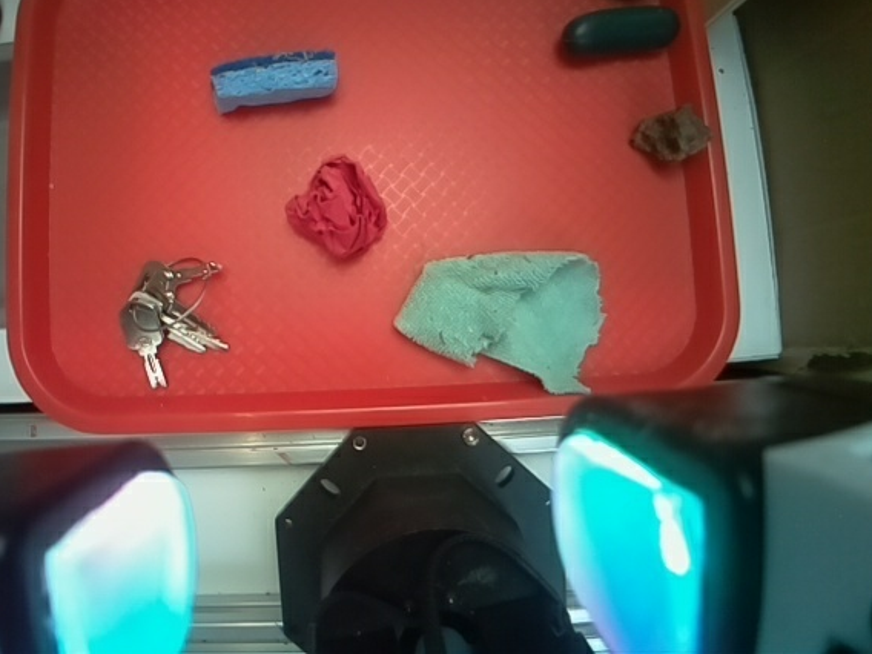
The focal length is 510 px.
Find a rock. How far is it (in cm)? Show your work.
Pixel: (671, 135)
Edge pixels: (636, 149), (706, 126)
Apparent span = √((706 - 636)² + (149 - 126)²) = 74 px
Actual span ≈ 4.1 cm
Distance = focal length × actual span / apparent span = 510 × 4.1 / 74 = 28.3 cm
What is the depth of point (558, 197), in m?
0.296
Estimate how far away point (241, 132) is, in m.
0.292
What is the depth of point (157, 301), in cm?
28.2
